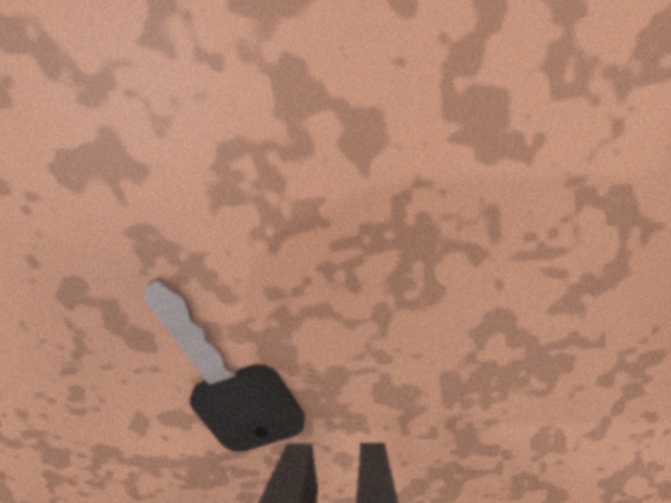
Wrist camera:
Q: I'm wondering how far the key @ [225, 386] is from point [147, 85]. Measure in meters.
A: 0.072 m
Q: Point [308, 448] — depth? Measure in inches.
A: 4.4 in
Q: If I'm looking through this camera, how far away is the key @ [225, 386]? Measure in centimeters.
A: 14.4 cm
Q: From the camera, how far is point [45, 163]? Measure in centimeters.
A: 12.2 cm
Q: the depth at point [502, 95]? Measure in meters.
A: 0.110 m
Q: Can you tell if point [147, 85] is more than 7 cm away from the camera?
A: yes
